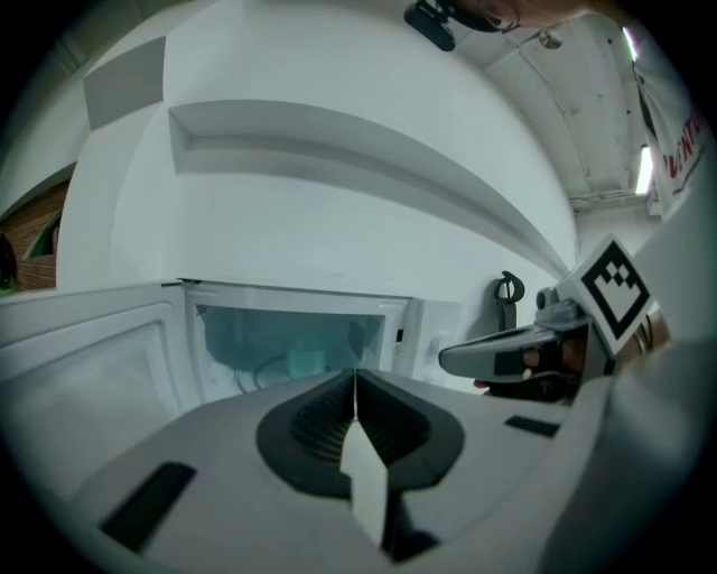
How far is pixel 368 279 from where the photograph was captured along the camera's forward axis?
540 mm

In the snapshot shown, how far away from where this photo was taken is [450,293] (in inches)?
26.35

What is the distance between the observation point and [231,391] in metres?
0.235

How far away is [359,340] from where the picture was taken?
0.351 m

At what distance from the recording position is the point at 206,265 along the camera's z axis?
37.9 centimetres

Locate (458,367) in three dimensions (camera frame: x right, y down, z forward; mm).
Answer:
(86, 69, 126)

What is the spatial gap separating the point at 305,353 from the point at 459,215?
79.6 centimetres

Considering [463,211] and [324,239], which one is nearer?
[324,239]

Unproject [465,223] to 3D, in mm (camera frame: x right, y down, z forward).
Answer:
(488, -291, 675)

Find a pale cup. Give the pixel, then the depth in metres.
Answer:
[305,361], 0.259 metres

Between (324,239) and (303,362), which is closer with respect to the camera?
(303,362)

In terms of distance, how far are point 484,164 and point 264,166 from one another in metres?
0.814

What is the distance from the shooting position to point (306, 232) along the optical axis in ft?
1.528

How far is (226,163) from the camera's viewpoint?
361 millimetres

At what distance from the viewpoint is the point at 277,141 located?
0.402 meters

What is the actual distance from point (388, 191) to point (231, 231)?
51.1 centimetres

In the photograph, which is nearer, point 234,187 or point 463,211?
point 234,187

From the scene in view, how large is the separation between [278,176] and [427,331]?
552 mm
